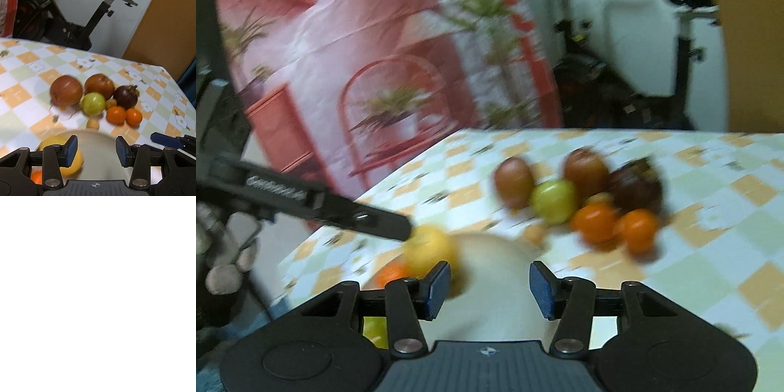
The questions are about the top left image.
1. How far off is the dark mangosteen @ x=126, y=96 from whoever took this picture?
Options: 32 centimeters | 52 centimeters | 12 centimeters | 20 centimeters
32 centimeters
2. How far off is the orange tangerine @ x=36, y=177 from whoever took this picture?
Options: 16 centimeters | 5 centimeters | 3 centimeters | 9 centimeters
16 centimeters
3. How far off is the counter @ x=0, y=92 from whoever took this picture?
Options: 7 centimeters | 14 centimeters | 26 centimeters | 49 centimeters
26 centimeters
4. How far off is the green fruit @ x=93, y=103 from whoever took this picture?
Options: 28 centimeters | 43 centimeters
28 centimeters
